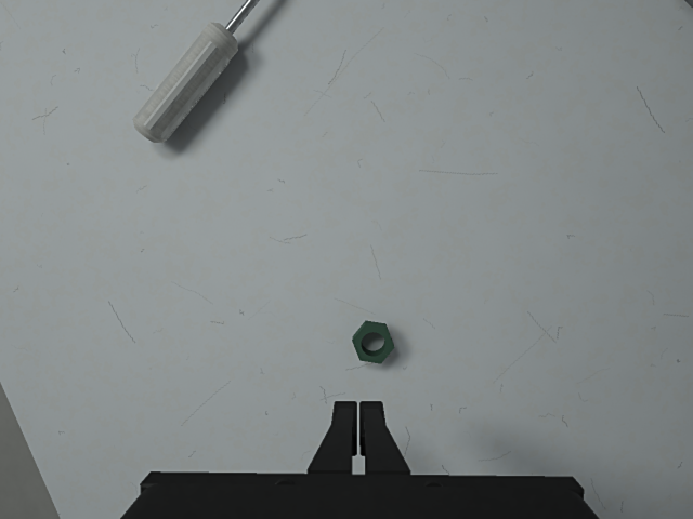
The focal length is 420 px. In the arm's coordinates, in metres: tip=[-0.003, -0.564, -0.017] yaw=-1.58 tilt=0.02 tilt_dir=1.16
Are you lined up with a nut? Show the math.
Nut: pixel (373, 354)
Going straight down, the gripper lands at: (361, 359)
Gap right in the image: about 0.006 m
Gap up in the image: about 0.005 m
Image right, in the arm's axes = (cos(yaw), sin(yaw)) = (cos(-1.58), sin(-1.58)) = (-0.009, -1.000)
Image up, in the arm's axes = (-sin(yaw), cos(yaw)) = (1.000, -0.009)
Move = gap right * image right + gap up * image up = 0.006 * (-0.009, -1.000) + 0.005 * (1.000, -0.009) = (0.005, -0.006) m
Target = tip + move = (-0.003, -0.564) + (0.005, -0.006) = (0.002, -0.570) m
Distance to move = sqrt(0.005^2 + (-0.006)^2) = 0.008 m
Lined up (within 0.02 m)? 0.008 < 0.02, so yes
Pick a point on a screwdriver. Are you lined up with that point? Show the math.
Screwdriver: pixel (190, 78)
Going straight down, the gripper lands at: (361, 359)
Gap right in the image: about -0.083 m
Gap up in the image: about 0.144 m
Image right, in the arm's axes = (cos(yaw), sin(yaw)) = (cos(-1.58), sin(-1.58)) = (-0.009, -1.000)
Image up, in the arm's axes = (-sin(yaw), cos(yaw)) = (1.000, -0.009)
Move = gap right * image right + gap up * image up = -0.083 * (-0.009, -1.000) + 0.144 * (1.000, -0.009) = (0.145, 0.082) m
Target = tip + move = (-0.003, -0.564) + (0.145, 0.082) = (0.142, -0.482) m
Distance to move = sqrt(0.145^2 + 0.082^2) = 0.167 m
Lined up (within 0.02 m)? 0.167 >= 0.02, so no
